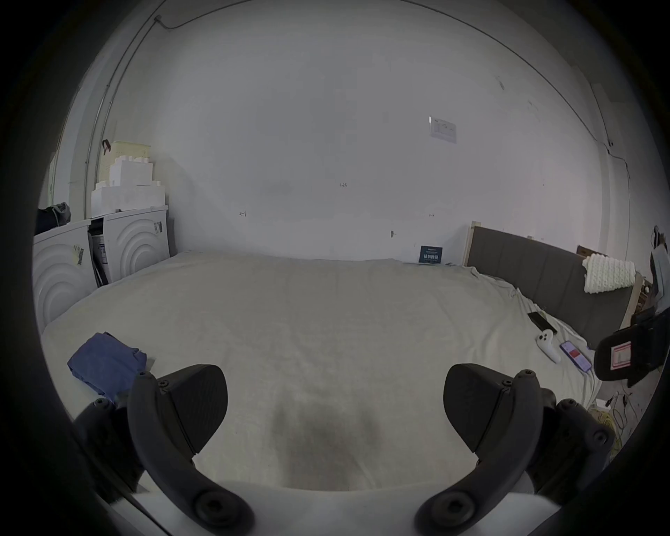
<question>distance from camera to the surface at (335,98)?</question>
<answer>Around 37.7 in.</answer>
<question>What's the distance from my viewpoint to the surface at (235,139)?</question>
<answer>Around 40.1 in.</answer>
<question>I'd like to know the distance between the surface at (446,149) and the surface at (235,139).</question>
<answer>Around 56.2 in.</answer>
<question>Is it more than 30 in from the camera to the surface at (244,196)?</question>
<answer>Yes.</answer>
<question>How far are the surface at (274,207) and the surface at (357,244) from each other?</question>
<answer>Around 22.9 in.</answer>
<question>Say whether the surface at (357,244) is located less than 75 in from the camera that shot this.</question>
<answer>Yes.</answer>
